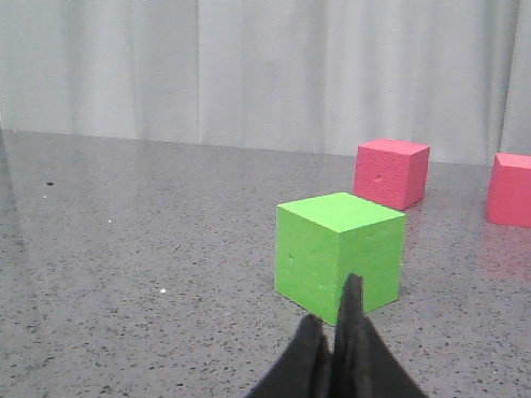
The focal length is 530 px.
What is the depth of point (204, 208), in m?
0.51
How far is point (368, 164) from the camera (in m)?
0.55
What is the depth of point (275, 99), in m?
0.76
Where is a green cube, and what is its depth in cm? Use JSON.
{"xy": [334, 236], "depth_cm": 30.3}
